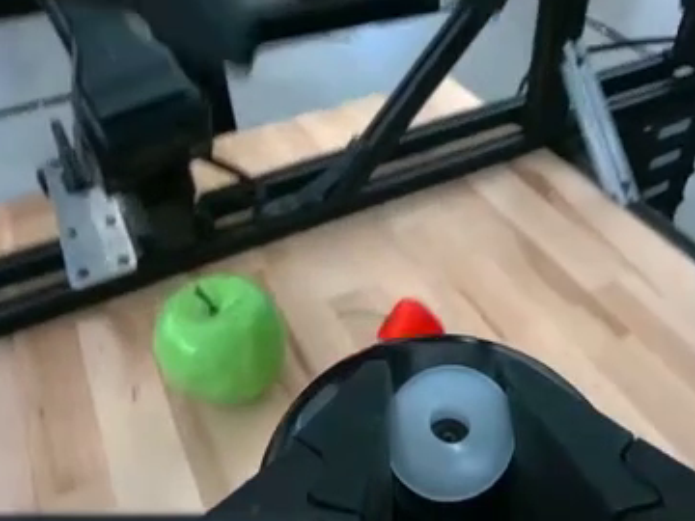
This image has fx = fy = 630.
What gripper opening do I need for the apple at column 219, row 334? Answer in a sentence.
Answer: Edge to edge, the apple at column 219, row 334 spans 3.1 inches.
